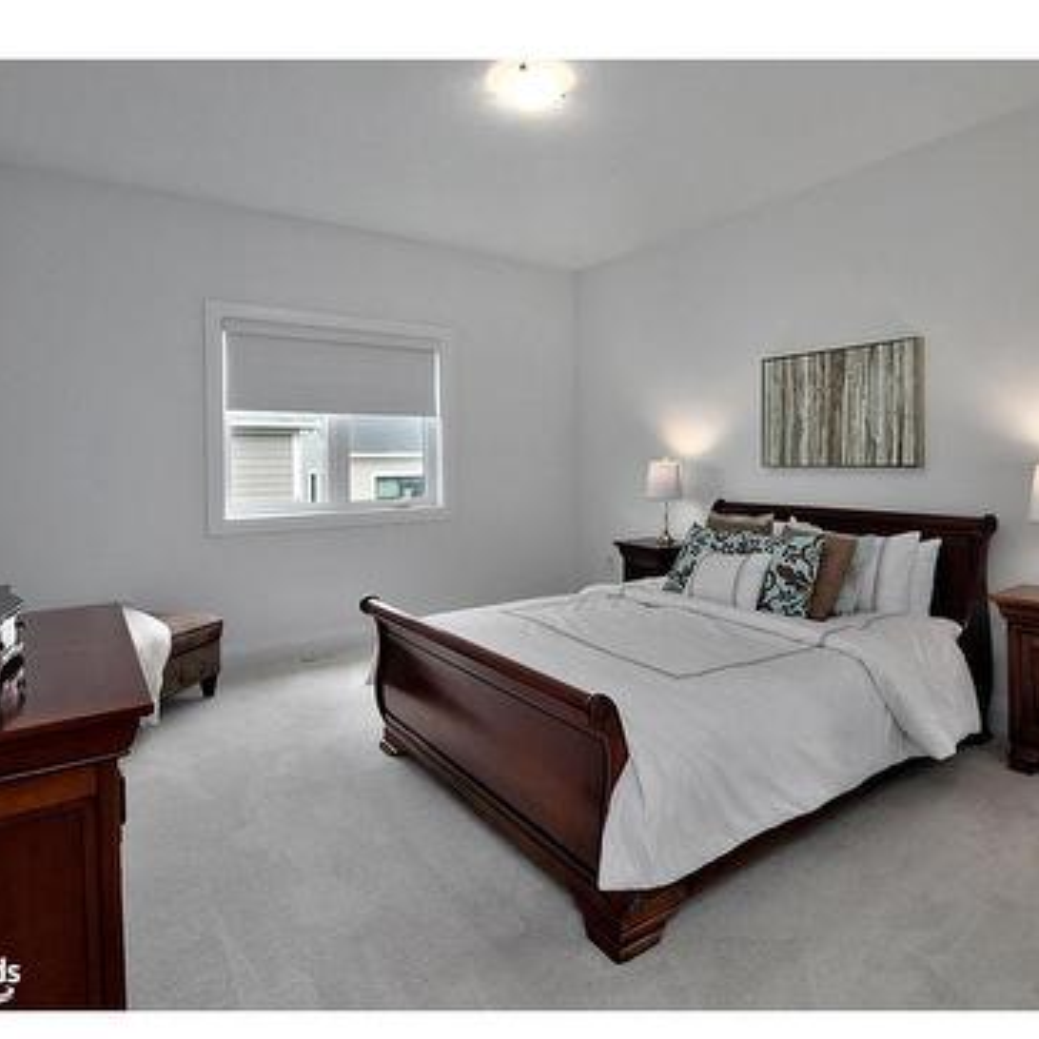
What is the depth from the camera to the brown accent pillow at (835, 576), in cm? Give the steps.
Edge pixels: (841, 534), (822, 620)
Real size across the line of sight ≈ 37.7 cm
Size in pixels = sqrt((841 - 822)^2 + (620 - 534)^2) = 88 px
Focal length ≈ 770 px
Distance = focal length * real size / size in pixels = 770 * 37.7 / 88 = 329.9 cm
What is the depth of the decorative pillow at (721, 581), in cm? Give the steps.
Edge pixels: (687, 581), (764, 581)
Real size across the line of sight ≈ 34.4 cm
Size in pixels = 764 - 687 = 77 px
Distance = focal length * real size / size in pixels = 770 * 34.4 / 77 = 344.0 cm
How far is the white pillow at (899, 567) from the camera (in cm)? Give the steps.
Edge pixels: (902, 533), (891, 613)
Real size across the line of sight ≈ 35.7 cm
Size in pixels = sqrt((902 - 891)^2 + (613 - 533)^2) = 81 px
Distance = focal length * real size / size in pixels = 770 * 35.7 / 81 = 339.4 cm
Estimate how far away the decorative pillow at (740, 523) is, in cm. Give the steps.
Edge pixels: (706, 522), (773, 524)
Real size across the line of sight ≈ 35.7 cm
Size in pixels = sqrt((773 - 706)^2 + (524 - 522)^2) = 67 px
Distance = focal length * real size / size in pixels = 770 * 35.7 / 67 = 410.3 cm
